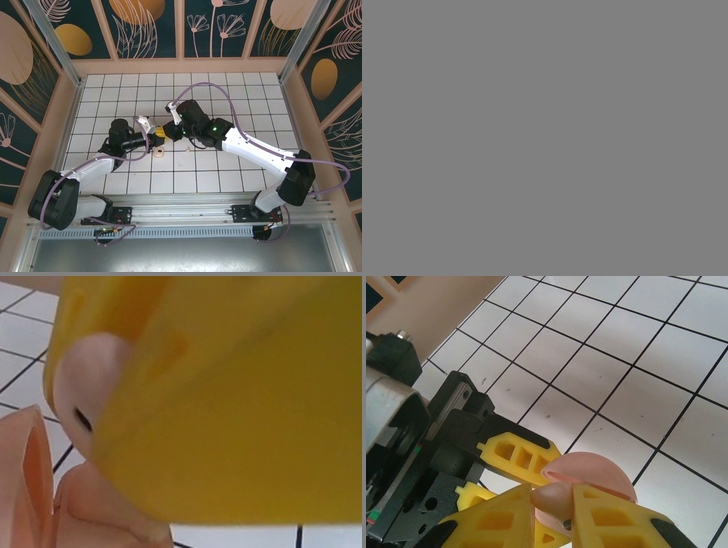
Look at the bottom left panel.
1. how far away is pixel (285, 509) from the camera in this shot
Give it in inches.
2.0 in
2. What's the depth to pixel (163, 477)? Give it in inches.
2.0 in
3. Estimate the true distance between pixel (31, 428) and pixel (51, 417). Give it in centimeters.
39.9 cm
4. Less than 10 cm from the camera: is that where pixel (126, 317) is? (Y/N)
Y
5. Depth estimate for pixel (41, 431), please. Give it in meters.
0.089 m
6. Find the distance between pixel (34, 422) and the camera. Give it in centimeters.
8.5 cm
